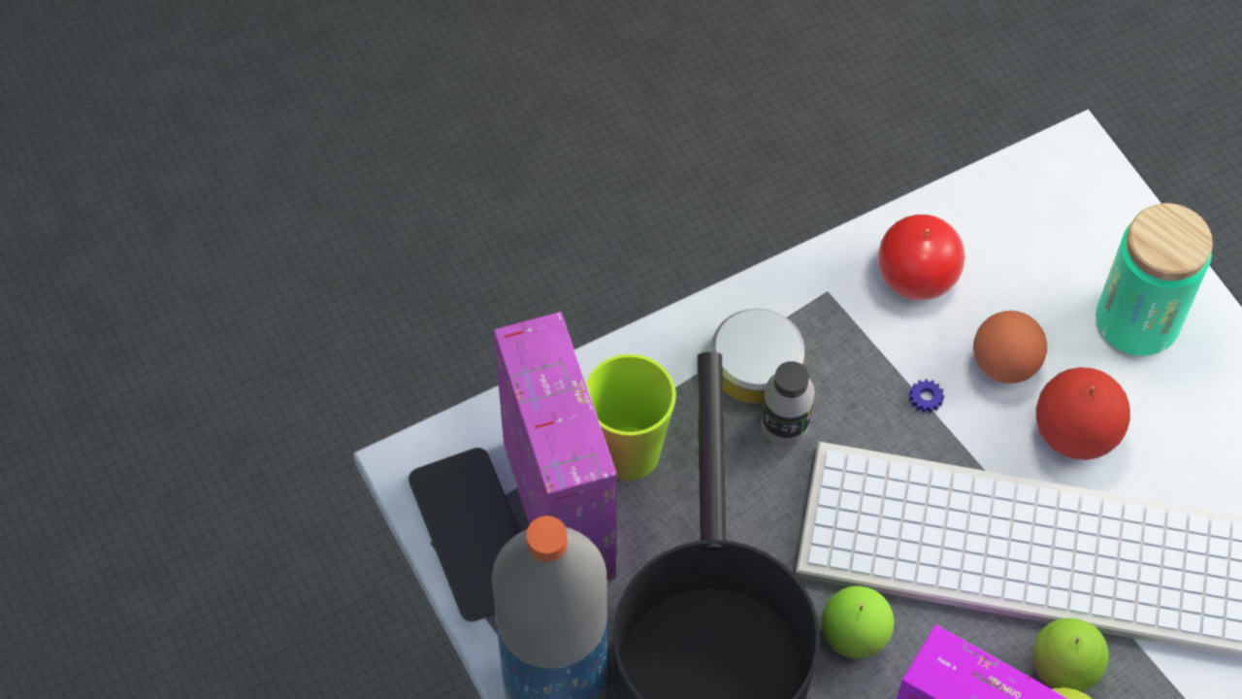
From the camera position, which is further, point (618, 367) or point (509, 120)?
point (509, 120)

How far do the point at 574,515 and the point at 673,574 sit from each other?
0.13 metres

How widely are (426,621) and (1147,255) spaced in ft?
3.97

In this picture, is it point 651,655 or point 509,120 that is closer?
point 651,655

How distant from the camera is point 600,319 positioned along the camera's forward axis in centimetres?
311.7

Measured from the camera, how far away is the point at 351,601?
2916mm

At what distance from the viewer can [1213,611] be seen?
1.99 m

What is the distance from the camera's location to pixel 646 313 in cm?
312.3

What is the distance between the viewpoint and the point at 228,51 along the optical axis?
131.13 inches

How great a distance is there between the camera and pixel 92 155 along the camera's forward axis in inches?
127.65

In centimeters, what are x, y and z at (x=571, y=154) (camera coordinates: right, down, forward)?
(-7.0, -27.3, 324.7)

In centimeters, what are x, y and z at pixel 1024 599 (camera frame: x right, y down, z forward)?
(34.9, 21.6, 200.2)

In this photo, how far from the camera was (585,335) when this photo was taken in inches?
122.26

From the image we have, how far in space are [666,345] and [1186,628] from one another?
529mm

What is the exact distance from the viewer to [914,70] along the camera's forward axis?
10.895 ft

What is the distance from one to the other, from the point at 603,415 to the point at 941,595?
0.34 metres

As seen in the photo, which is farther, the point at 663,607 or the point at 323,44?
the point at 323,44

